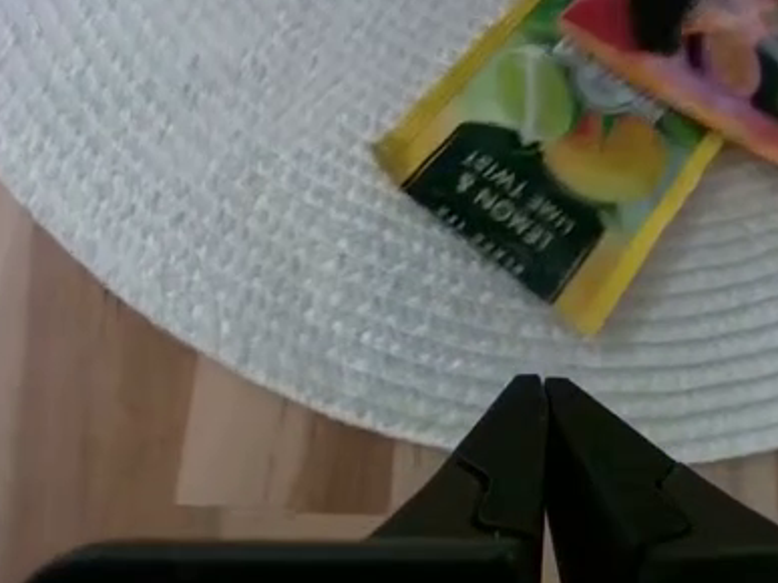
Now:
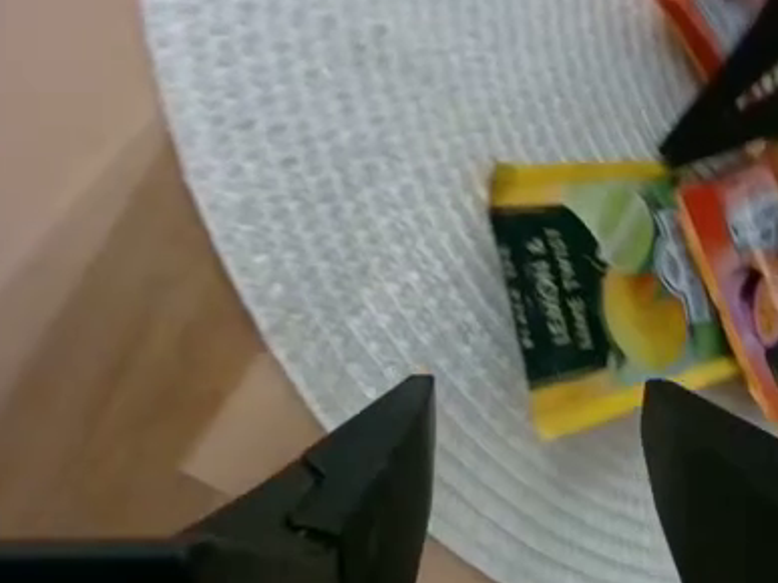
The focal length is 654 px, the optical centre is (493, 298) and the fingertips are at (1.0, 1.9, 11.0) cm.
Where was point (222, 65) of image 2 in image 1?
[82, 178]
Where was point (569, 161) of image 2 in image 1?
[440, 69]
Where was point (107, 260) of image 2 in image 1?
[34, 373]
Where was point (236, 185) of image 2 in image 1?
[146, 264]
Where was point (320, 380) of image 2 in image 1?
[307, 379]
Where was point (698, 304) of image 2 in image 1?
[646, 97]
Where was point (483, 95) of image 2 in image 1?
[319, 52]
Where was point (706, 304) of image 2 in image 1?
[655, 101]
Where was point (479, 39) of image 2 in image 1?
[287, 7]
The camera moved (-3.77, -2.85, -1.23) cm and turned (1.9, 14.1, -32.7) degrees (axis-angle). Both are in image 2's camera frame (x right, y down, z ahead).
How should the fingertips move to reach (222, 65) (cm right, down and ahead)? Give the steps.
In image 1: (82, 178)
Lens distortion: small
With the camera's turn undone = (82, 178) rotated by (-1.9, -14.1, 32.7) degrees = (-10, -110)
Parallax in x = -10 - 222 = -232 px
Pixels from centre = -10 - 493 = -503 px
Depth = (focal length * move right - pixels from centre * move ahead) / parallax = (654 * (-3.77) - (-503) * (-1.23)) / (-232) = (-2465.58 - 618.69) / (-232) = -3084.27 / (-232) = 13.3 cm
Right of the camera = (x - centre x) * depth / focal length = (222 - 493) * 13.3 / 654 = -5.5 cm
Down from the camera = (y - centre y) * depth / focal length = (65 - 298) * 13.3 / 654 = -4.7 cm
From the fingertips = (right, down, depth) - fingertips = (-5.5, -4.7, 13.3) - (1.0, 1.9, 11.0) = (-6.5, -6.6, 2.3) cm
If I closed now, would that point be between the fingertips? no
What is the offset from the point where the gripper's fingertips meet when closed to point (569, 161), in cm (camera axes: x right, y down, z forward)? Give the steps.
In image 1: (440, 69)
Lens distortion: small
With the camera's turn undone = (440, 69) rotated by (-1.9, -14.1, 32.7) degrees = (414, 49)
Parallax in x = 414 - 569 = -155 px
Pixels from centre = 414 - 493 = -79 px
Depth = (focal length * move right - pixels from centre * move ahead) / parallax = (654 * (-3.77) - (-79) * (-1.23)) / (-155) = (-2465.58 - 97.17) / (-155) = -2562.75 / (-155) = 16.5 cm
Right of the camera = (x - centre x) * depth / focal length = (569 - 493) * 16.5 / 654 = 1.9 cm
Down from the camera = (y - centre y) * depth / focal length = (161 - 298) * 16.5 / 654 = -3.5 cm
From the fingertips = (right, down, depth) - fingertips = (1.9, -3.5, 16.5) - (1.0, 1.9, 11.0) = (0.9, -5.4, 5.5) cm
If I closed now, would that point be between the fingertips? no
